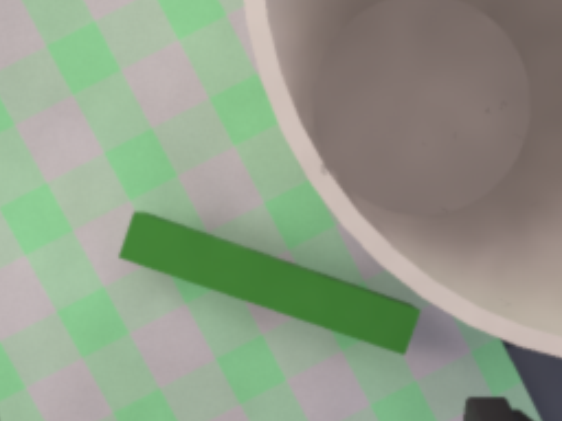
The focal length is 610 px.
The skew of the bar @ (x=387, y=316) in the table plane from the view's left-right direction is 19°.
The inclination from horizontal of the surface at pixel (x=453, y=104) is 0°.
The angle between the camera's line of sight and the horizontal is 89°.
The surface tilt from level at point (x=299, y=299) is 0°.
